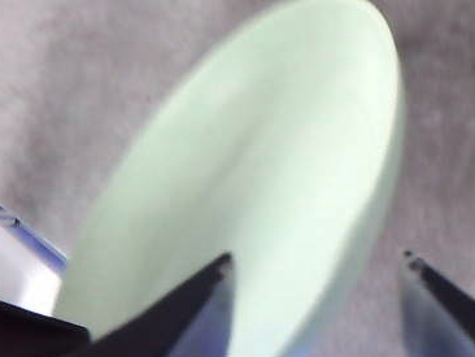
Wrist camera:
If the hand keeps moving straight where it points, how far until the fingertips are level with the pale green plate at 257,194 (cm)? About 17 cm, forward only.
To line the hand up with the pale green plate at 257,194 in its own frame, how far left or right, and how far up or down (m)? It's 0.04 m left and 0.06 m down in the gripper's frame.
